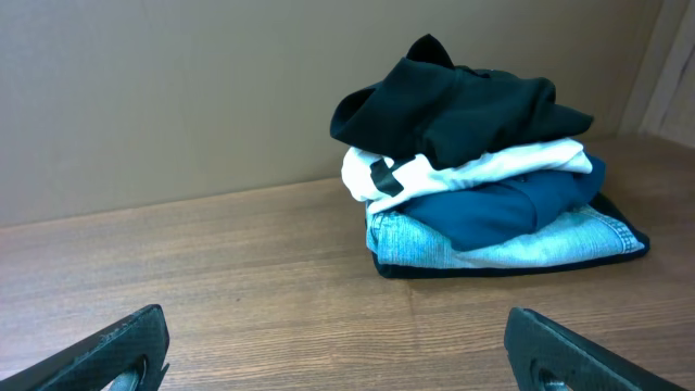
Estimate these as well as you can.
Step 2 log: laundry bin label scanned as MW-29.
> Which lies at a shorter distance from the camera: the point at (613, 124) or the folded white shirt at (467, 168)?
folded white shirt at (467, 168)
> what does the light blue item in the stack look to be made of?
Denim
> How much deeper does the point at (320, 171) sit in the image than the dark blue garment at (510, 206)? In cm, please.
30.7
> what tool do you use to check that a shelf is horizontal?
A spirit level
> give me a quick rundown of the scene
A stack of folded clothes sits on a brown wood-grain surface, toward the right and up against a plain pale wall. The rest of the surface is mostly clear. Two dark gripper fingers show at the bottom corners.
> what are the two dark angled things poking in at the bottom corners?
They're the fingers of the gripper.
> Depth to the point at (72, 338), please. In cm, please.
36.4
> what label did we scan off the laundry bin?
The bin label was scanned as MW-29.
